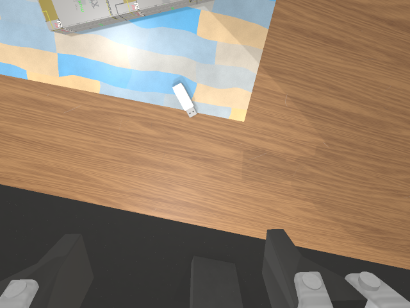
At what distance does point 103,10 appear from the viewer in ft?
0.85

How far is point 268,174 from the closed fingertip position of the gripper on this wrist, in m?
0.31

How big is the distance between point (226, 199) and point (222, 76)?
0.20 m

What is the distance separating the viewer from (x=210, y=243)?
4.997ft

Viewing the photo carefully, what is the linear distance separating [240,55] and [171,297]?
1.83 metres

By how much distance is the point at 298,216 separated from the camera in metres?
0.41

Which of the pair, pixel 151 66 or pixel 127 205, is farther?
pixel 127 205

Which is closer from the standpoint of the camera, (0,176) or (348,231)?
(0,176)

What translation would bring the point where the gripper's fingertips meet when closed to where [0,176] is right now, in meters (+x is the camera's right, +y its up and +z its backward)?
(-0.311, 0.001, -0.279)

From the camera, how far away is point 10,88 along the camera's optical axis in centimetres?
31.9

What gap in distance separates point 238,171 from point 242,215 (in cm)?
8.4

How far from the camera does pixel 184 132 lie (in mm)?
348

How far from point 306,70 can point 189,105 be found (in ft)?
0.55

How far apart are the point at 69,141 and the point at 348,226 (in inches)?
19.35

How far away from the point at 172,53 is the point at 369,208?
41.4 centimetres

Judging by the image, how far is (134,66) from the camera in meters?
0.31

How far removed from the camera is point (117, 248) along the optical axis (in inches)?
59.77

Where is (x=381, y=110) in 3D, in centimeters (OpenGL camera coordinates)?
(26.2, 6.4, -34.5)

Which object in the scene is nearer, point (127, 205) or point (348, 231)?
point (127, 205)

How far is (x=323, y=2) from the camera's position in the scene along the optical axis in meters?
0.29

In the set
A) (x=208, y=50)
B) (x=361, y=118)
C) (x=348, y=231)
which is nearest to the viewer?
(x=208, y=50)

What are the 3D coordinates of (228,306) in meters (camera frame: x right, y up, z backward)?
(0.133, -0.840, -1.282)

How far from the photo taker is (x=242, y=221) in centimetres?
40.8

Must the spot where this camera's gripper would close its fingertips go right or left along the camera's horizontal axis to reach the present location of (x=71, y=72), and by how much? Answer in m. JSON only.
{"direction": "left", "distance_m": 0.169}

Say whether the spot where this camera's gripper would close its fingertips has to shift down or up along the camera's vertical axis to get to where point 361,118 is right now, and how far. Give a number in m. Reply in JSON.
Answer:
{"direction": "up", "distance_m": 0.091}

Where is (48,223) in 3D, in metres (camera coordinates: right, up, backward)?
(-0.963, -0.425, -1.433)

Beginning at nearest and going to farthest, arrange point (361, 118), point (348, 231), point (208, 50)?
point (208, 50), point (361, 118), point (348, 231)
